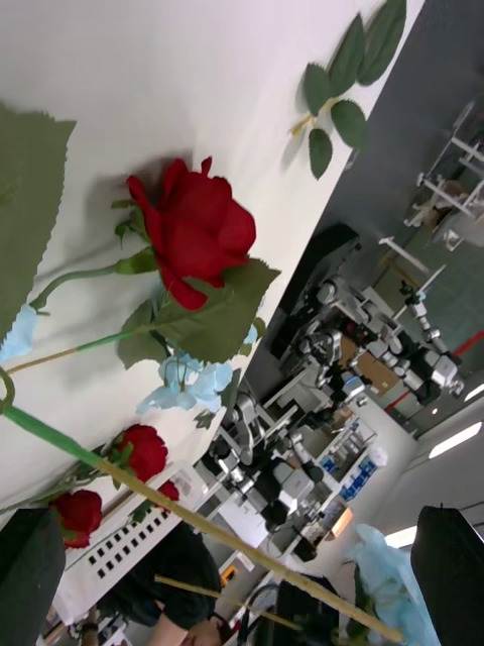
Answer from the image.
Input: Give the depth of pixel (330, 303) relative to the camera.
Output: 3.32 m
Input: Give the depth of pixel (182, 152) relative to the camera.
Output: 0.26 m
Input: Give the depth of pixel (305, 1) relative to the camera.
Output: 0.25 m
